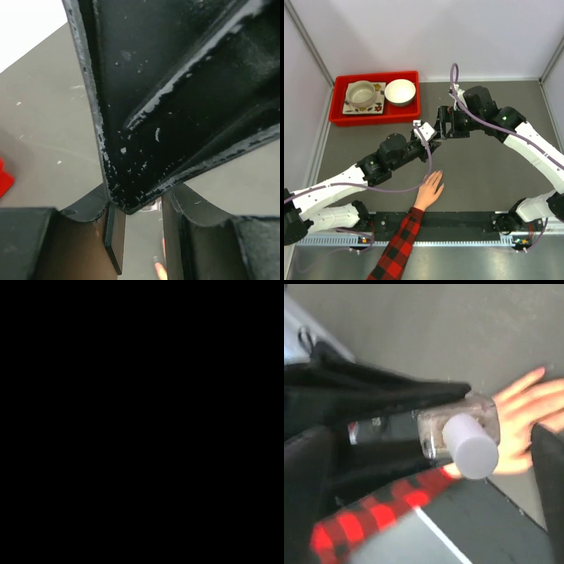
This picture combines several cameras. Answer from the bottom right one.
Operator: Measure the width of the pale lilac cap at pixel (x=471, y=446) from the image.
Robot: 1.5 cm
